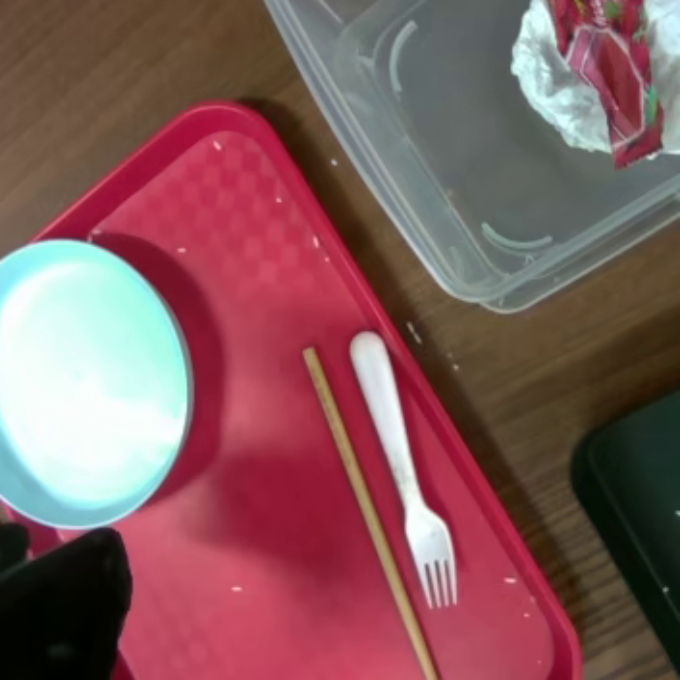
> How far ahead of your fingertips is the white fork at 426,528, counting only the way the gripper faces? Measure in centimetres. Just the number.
20.5
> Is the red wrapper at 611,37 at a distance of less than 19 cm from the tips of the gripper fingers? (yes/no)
No
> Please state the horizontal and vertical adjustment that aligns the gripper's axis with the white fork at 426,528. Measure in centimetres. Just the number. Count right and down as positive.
-0.2, 17.9
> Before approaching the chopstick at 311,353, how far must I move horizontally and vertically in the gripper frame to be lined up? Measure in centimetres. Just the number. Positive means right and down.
-7.1, 9.6
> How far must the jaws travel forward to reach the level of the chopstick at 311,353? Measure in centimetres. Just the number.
26.1
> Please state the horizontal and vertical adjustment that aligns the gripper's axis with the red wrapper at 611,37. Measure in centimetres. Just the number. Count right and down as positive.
8.4, -7.5
